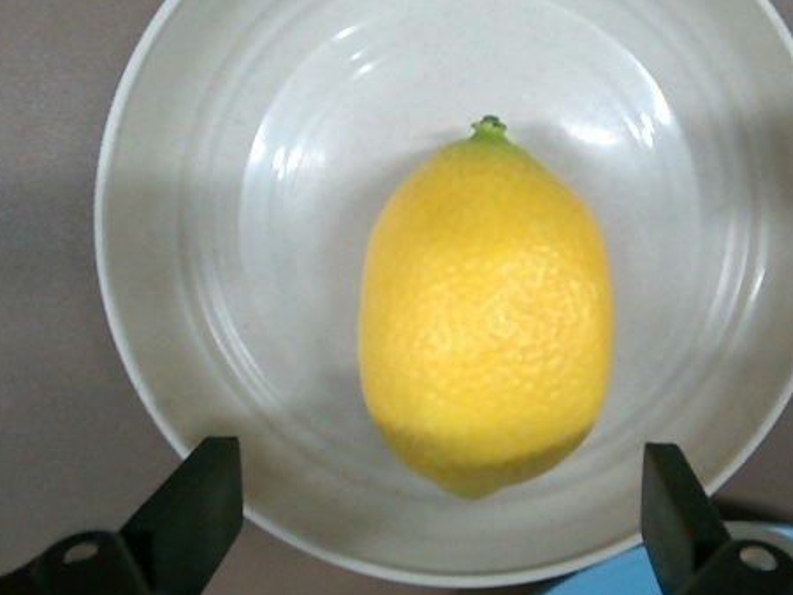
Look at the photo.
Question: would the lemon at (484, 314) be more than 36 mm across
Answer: Yes.

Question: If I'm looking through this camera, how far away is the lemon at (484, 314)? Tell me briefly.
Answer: In camera coordinates, the lemon at (484, 314) has a depth of 143 mm.

